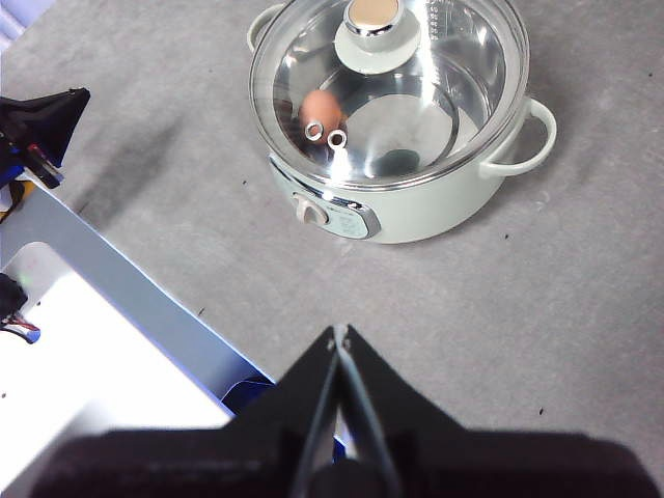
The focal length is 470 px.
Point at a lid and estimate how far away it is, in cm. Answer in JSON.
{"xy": [379, 93], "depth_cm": 52.7}
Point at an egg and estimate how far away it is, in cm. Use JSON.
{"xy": [319, 108], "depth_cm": 41.4}
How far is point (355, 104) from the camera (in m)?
0.528
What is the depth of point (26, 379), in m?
0.509
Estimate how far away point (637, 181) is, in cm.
46.5
